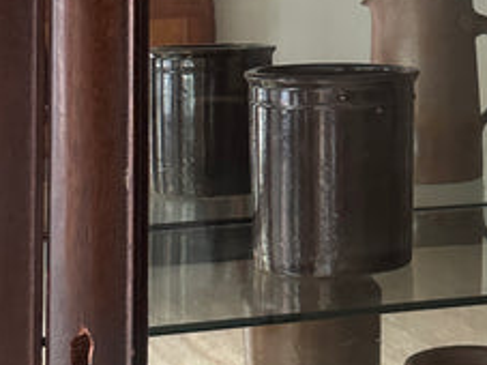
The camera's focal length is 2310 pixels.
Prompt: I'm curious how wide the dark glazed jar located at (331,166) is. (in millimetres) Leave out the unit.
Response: 147

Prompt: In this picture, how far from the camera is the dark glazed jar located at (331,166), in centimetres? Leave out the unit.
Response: 215.1

